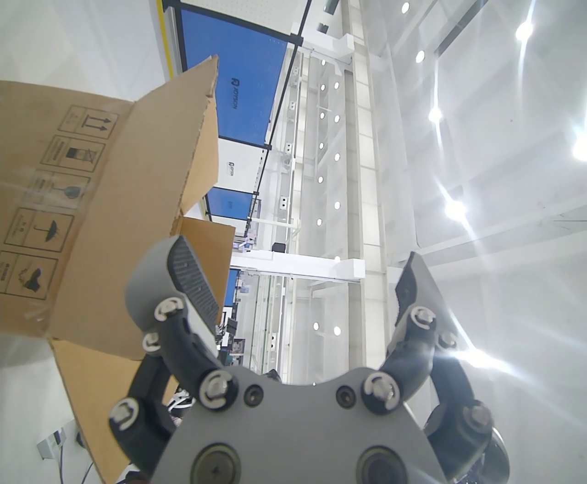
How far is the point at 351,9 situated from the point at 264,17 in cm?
719.3

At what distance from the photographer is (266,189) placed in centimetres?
711.9

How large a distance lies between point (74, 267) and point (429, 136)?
561.7 centimetres

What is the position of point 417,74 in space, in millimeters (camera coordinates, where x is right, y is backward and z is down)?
(2630, -4712, -3796)

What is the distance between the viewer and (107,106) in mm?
204

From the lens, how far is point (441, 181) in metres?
4.18

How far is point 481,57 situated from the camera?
342.0cm

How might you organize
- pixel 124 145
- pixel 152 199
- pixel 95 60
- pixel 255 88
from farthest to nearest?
pixel 255 88 > pixel 95 60 > pixel 124 145 > pixel 152 199

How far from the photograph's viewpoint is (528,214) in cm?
289.3

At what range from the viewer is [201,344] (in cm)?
7.5

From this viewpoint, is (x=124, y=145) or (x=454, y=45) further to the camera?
(x=454, y=45)

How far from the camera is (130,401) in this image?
2.52 inches

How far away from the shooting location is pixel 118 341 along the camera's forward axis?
118 millimetres

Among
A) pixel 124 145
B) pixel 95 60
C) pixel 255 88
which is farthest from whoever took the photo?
pixel 255 88

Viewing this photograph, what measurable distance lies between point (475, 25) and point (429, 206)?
11.131 feet

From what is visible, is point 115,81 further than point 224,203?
No

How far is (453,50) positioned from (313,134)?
4701 mm

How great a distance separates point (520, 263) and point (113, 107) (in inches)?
172.42

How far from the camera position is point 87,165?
0.612 ft

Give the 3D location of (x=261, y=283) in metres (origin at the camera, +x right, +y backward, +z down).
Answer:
(-1.326, -7.557, 1.418)

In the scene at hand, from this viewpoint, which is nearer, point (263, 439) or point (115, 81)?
point (263, 439)

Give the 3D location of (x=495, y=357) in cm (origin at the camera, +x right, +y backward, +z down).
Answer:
(298.8, -313.2, 177.9)

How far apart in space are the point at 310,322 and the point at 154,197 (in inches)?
289.00
